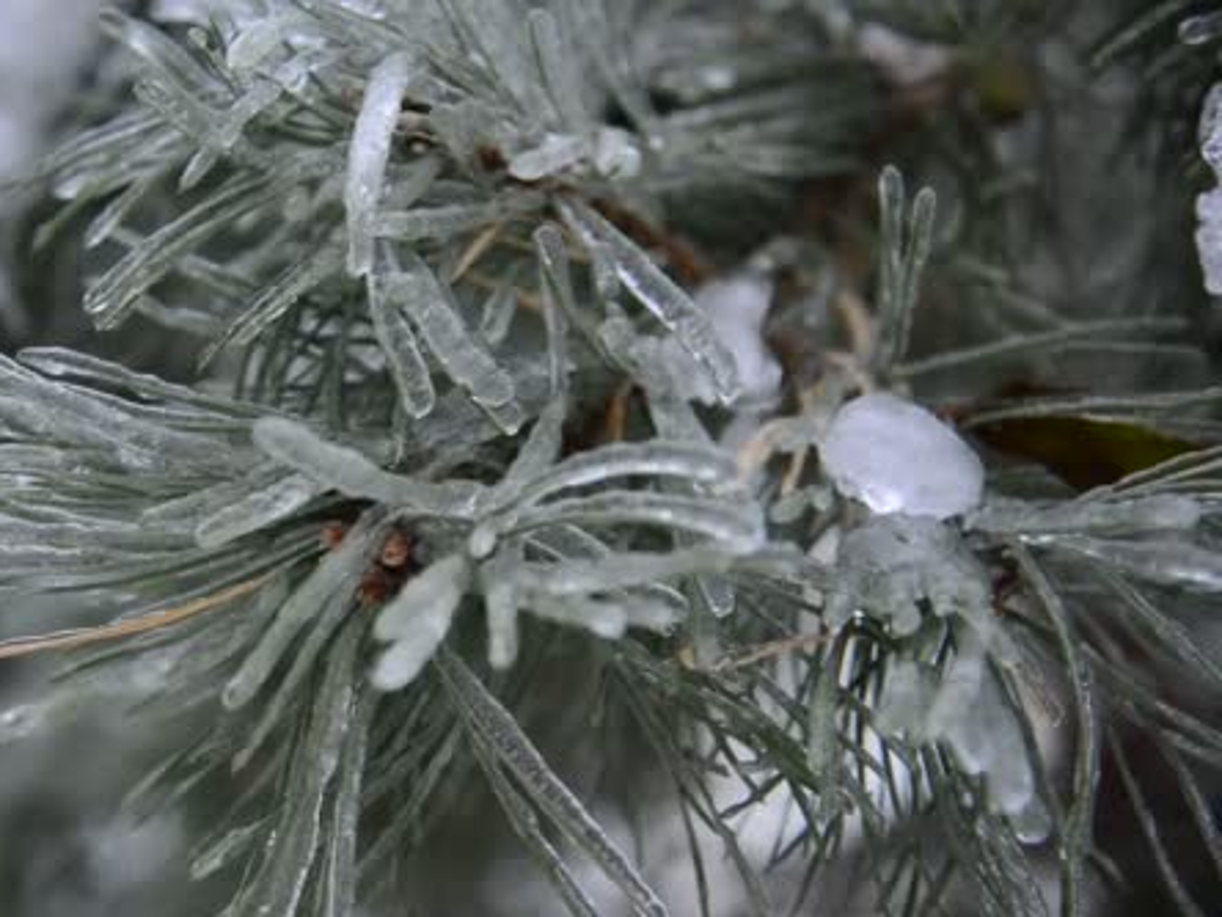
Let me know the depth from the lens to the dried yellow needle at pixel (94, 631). Looks like 0.302 metres.
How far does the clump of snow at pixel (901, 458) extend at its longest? Estimated 0.022 metres.
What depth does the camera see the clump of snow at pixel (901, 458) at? I'd estimate 0.323 metres.
